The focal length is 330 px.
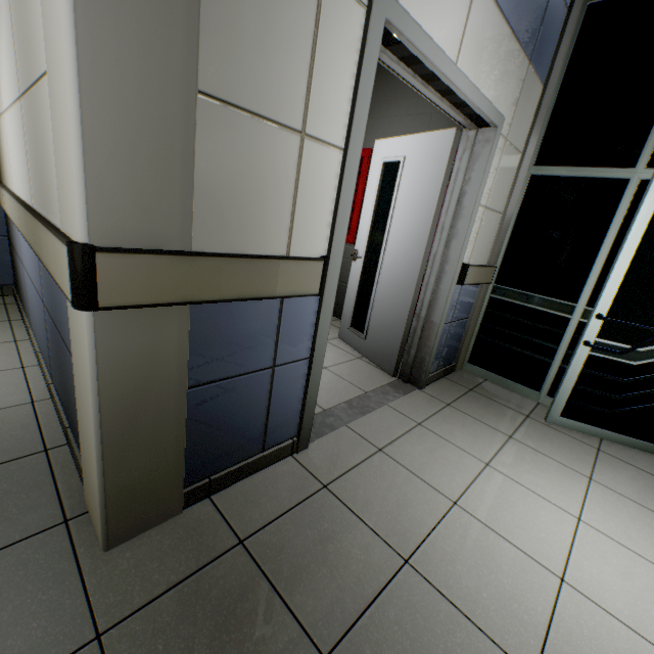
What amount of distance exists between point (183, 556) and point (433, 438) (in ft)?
5.42

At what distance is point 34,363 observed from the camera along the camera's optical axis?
2.34m

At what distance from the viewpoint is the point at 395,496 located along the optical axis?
1737 millimetres

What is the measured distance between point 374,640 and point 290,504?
0.61 meters

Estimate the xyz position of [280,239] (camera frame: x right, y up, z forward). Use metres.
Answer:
(-0.19, 0.36, 1.35)

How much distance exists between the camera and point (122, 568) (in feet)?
3.92

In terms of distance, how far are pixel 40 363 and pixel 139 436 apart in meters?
1.71

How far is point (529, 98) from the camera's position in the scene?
8.43 feet

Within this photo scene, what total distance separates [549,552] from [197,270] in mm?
2020

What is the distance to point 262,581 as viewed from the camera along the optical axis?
123 cm

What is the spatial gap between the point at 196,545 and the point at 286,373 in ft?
2.61

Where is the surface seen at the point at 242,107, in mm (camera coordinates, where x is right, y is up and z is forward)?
(-276, 717, 1069)

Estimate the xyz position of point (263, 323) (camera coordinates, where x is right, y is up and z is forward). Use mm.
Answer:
(-281, 16, 1438)

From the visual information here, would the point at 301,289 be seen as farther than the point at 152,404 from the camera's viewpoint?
Yes

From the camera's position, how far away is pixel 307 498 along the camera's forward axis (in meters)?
1.63

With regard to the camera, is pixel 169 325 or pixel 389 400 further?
pixel 389 400

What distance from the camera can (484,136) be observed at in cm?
234

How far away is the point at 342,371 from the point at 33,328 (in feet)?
8.20

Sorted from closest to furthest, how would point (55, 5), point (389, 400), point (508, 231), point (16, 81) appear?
point (55, 5) < point (16, 81) < point (389, 400) < point (508, 231)

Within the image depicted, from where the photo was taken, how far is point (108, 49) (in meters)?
0.78

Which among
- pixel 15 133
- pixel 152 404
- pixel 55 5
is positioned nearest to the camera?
pixel 55 5

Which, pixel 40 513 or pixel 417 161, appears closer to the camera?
pixel 40 513

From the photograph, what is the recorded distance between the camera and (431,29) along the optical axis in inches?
61.2
